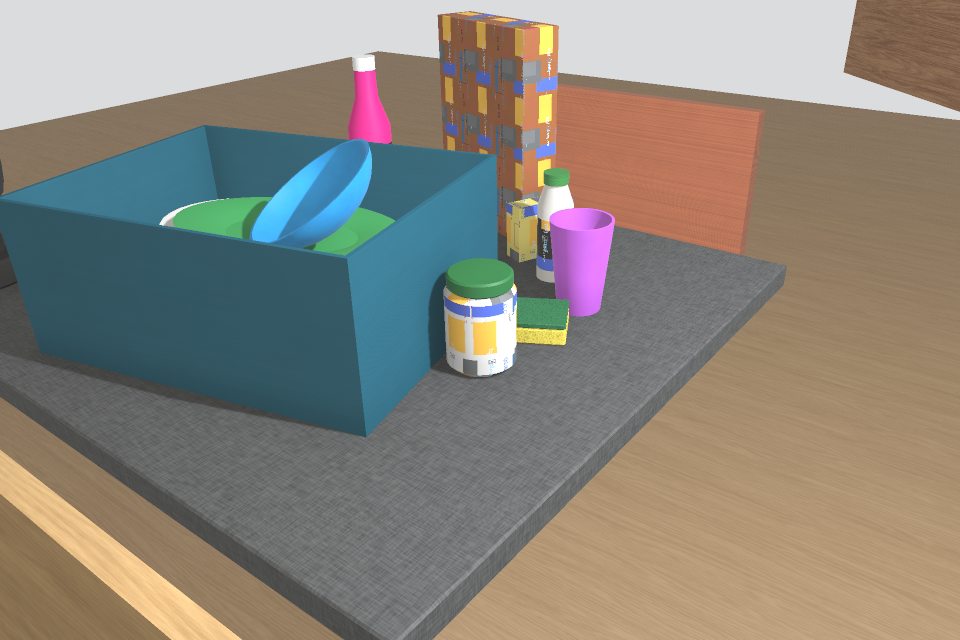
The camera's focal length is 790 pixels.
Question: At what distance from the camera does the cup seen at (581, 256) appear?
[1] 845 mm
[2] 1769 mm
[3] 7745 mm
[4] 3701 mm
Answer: [1]

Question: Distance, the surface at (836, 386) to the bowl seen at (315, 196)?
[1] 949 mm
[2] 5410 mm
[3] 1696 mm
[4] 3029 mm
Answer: [3]

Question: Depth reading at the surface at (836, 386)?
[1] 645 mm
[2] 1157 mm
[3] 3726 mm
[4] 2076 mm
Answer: [4]

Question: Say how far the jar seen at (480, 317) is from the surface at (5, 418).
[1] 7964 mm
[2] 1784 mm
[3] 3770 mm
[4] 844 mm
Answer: [2]

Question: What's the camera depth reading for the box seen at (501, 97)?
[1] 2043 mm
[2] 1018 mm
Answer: [2]

